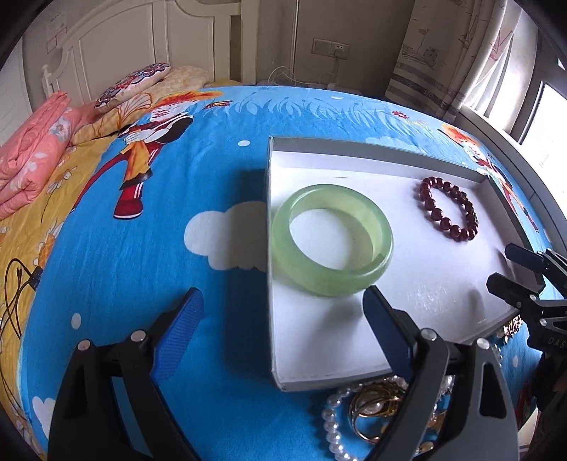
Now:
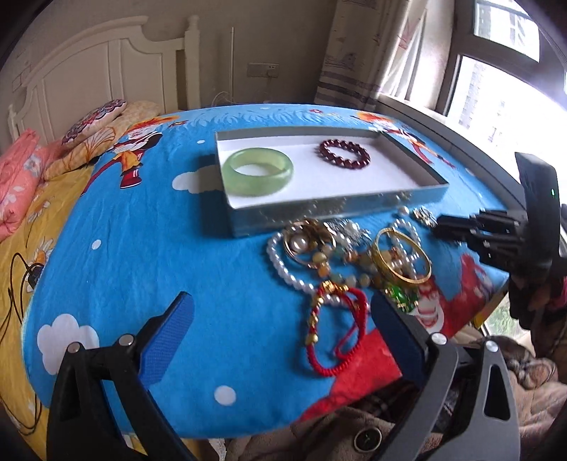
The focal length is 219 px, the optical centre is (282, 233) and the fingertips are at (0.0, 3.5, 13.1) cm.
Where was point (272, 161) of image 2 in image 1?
[357, 213]
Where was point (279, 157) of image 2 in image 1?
[372, 215]
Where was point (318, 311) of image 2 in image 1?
out of view
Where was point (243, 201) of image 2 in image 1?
[299, 311]
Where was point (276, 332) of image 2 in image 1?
out of view
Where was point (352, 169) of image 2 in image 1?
[457, 241]
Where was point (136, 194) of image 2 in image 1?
[130, 238]
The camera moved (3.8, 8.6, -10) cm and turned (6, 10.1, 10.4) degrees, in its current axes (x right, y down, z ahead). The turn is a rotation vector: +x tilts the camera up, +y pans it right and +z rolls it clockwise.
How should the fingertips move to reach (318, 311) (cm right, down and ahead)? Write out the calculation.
Match in image 1: out of view, so can't triangulate
Depth by eye ≈ 13.6 cm
Right of the camera ≈ 2.4 cm
Down from the camera ≈ 5.1 cm
From the fingertips = (right, down, depth) - fingertips = (2.4, 5.1, 13.6) - (0.0, 3.5, 13.1) = (2.4, 1.6, 0.5) cm
Between the fingers? maybe
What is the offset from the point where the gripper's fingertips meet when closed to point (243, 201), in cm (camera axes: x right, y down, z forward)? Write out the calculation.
Match in image 1: (299, 311)
Lens distortion: small
With the camera's turn undone = (299, 311) rotated by (-6, -10.1, -10.4) degrees = (277, 336)
Disparity in y = 336 - 201 = 135 px
Pixels from centre = 336 - 233 = 103 px
Depth = (focal length * move down - pixels from centre * move ahead) / disparity = (219 * 8.6 - 103 * (-10)) / 135 = (1883.4 - (-1030)) / 135 = 2913.4 / 135 = 21.6 cm
Right of the camera = (x - centre x) * depth / focal length = (243 - 282) * 21.6 / 219 = -3.8 cm
Down from the camera = (y - centre y) * depth / focal length = (201 - 233) * 21.6 / 219 = -3.2 cm
From the fingertips = (right, down, depth) - fingertips = (-3.8, -3.2, 21.6) - (0.0, 3.5, 13.1) = (-3.8, -6.7, 8.5) cm
Between the fingers? no
